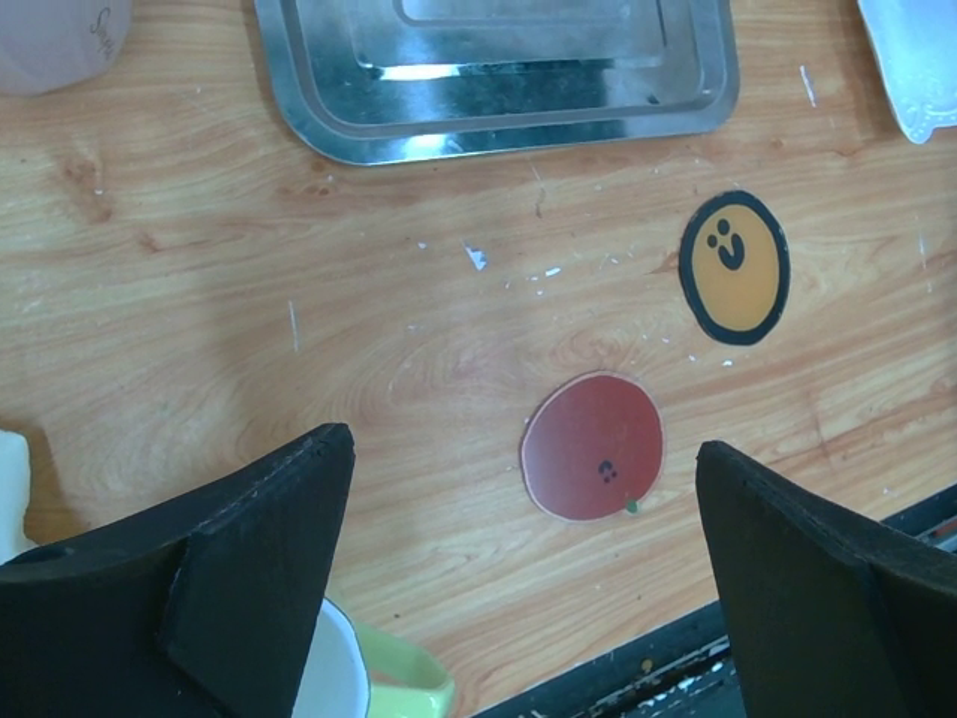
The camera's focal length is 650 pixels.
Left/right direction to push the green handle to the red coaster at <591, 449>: right.
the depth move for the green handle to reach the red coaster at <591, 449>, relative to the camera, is farther
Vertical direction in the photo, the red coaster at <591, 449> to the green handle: down.
